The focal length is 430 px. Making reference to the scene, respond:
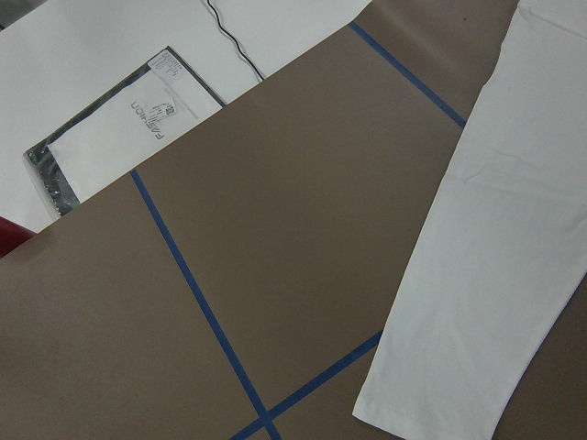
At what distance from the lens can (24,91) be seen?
2.988ft

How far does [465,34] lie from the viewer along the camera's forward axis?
23.66 inches

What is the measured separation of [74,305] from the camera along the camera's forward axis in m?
0.57

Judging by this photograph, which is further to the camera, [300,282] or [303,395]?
[300,282]

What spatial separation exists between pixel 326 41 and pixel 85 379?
57.7cm

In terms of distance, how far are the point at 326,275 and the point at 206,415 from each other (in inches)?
8.26

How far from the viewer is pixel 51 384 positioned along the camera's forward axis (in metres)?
0.54

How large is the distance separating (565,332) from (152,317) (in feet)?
1.54

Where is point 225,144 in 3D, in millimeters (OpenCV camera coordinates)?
(-100, -113, 619)

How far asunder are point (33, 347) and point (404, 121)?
0.58m

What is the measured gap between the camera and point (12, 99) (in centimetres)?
90.9

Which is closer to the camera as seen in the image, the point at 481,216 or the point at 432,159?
the point at 481,216

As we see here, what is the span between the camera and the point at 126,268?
1.892 ft

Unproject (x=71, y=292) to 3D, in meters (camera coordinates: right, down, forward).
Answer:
(-0.304, 0.096, 0.580)

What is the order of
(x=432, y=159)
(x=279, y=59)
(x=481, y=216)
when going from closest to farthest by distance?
(x=481, y=216) → (x=432, y=159) → (x=279, y=59)

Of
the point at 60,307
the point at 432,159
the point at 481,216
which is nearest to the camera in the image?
the point at 481,216

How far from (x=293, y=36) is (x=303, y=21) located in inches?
1.52

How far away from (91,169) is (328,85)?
469mm

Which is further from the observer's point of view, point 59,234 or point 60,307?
point 59,234

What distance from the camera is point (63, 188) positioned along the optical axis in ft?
2.58

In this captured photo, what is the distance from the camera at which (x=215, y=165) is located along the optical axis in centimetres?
60.9

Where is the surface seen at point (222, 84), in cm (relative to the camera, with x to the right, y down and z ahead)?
(-13.5, -26.0, 80.4)

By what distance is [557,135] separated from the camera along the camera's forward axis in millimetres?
516
